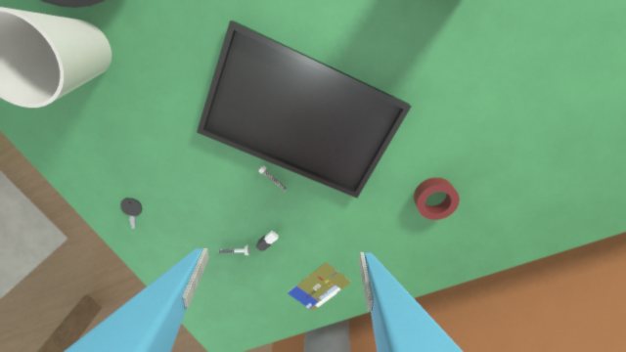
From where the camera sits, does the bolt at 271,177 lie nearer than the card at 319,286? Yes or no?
yes
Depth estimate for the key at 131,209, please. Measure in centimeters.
45.1 centimeters
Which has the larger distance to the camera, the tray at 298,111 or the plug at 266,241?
the plug
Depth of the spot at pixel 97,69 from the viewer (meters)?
0.342 meters
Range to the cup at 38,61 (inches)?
13.2 inches
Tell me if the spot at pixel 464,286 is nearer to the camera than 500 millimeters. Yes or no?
no
